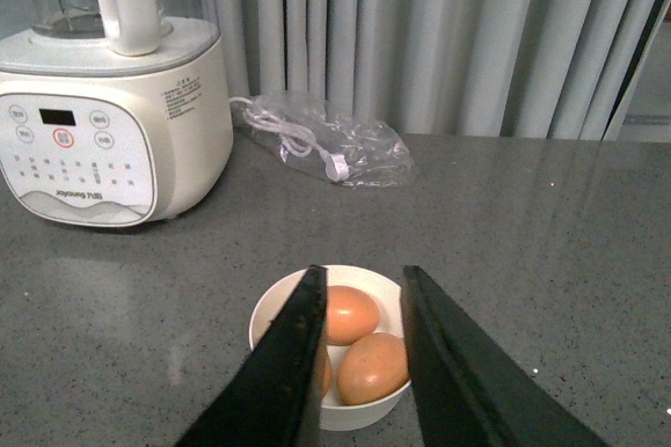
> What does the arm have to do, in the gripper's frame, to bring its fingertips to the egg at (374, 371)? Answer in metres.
You'd move 0.027 m right, 0.174 m down and 0.107 m forward.
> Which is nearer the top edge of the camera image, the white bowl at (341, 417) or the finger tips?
The finger tips are nearer the top of the camera image than the white bowl at (341, 417).
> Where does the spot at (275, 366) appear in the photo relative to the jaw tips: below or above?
The spot at (275, 366) appears below the jaw tips in the photo.
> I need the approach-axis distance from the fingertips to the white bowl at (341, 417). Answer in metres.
Estimated 0.087 m.
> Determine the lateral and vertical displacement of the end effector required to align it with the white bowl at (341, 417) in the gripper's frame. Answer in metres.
The sideways and vertical offset from the gripper's axis to the white bowl at (341, 417) is 0.006 m right and 0.190 m down.
